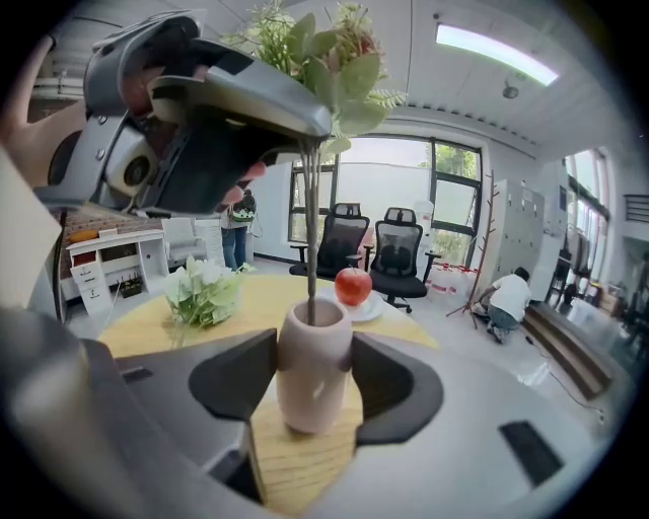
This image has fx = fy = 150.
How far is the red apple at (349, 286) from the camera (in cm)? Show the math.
Real span ≈ 7.3 cm
Endpoints: (335, 286), (371, 286)
Apparent span = 371 - 335 = 36 px
Depth = focal length * real span / apparent span = 150 * 7.3 / 36 = 30.4 cm
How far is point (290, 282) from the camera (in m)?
0.421
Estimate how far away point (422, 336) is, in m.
0.240
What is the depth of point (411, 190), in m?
2.191
